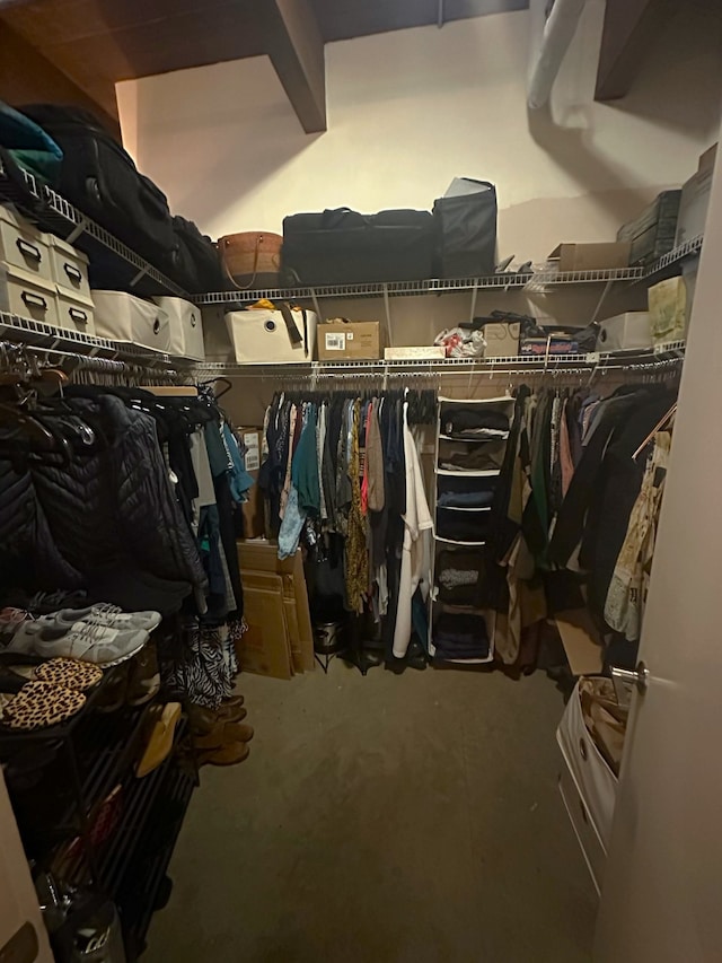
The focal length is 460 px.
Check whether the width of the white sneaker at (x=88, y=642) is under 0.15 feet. No
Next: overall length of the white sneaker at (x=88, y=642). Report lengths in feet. 1
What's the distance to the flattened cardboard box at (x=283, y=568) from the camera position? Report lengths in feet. 6
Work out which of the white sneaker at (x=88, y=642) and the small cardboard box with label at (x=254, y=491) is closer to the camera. white sneaker
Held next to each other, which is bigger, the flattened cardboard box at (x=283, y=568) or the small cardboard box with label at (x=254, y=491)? flattened cardboard box
